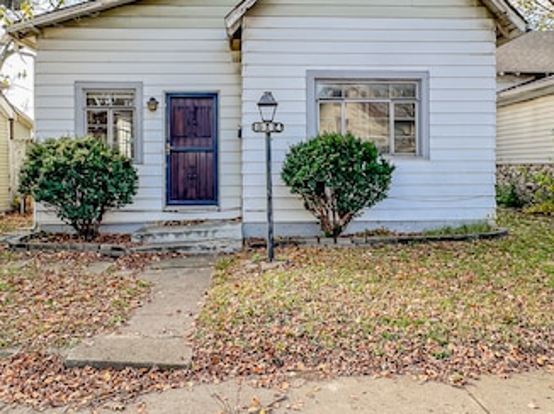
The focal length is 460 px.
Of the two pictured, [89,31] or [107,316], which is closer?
[107,316]

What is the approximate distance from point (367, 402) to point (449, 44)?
6.31 meters

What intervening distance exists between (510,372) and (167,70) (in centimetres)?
686

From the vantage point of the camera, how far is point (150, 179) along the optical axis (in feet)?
26.9

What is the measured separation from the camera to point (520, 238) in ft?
25.4

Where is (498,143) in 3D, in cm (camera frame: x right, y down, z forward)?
(642, -190, 1341)

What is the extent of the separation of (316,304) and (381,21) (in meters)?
5.03

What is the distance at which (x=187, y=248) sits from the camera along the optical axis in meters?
7.32

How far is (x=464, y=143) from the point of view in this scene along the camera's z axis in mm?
7655

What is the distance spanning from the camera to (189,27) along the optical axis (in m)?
7.97

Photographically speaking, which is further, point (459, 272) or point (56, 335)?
point (459, 272)

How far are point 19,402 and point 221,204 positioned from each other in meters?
5.51

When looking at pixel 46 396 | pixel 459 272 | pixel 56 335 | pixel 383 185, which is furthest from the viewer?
pixel 383 185

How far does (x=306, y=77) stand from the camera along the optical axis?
7.34 meters

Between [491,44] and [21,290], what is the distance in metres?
7.74

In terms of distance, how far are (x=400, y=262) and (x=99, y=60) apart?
603 centimetres

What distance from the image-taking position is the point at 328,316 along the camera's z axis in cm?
431

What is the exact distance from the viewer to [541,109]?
1161 centimetres

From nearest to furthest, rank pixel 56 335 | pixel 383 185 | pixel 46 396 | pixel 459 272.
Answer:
pixel 46 396 → pixel 56 335 → pixel 459 272 → pixel 383 185

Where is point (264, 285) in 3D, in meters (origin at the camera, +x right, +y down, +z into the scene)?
(-0.15, 0.86, 5.20)

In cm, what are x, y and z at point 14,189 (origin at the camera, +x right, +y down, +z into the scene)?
(-778, -56, 1334)

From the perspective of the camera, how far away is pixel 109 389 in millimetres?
3225

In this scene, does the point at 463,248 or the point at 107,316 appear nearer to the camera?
the point at 107,316
